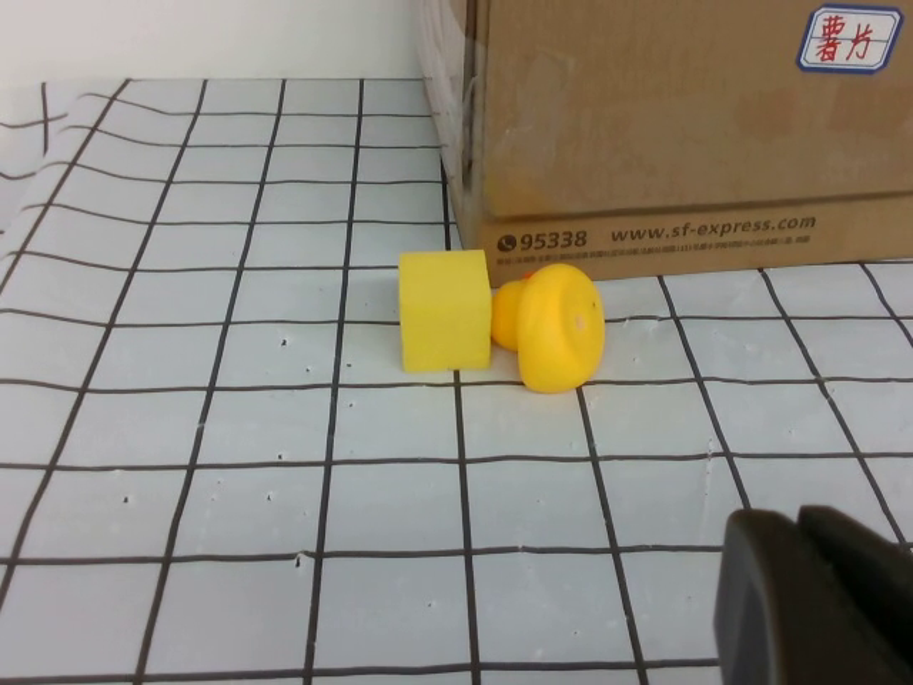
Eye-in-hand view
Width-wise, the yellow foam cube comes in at 4 centimeters.
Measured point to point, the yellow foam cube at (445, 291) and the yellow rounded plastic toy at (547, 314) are 4 centimeters apart.
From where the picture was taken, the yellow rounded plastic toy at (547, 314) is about 32 centimeters away.
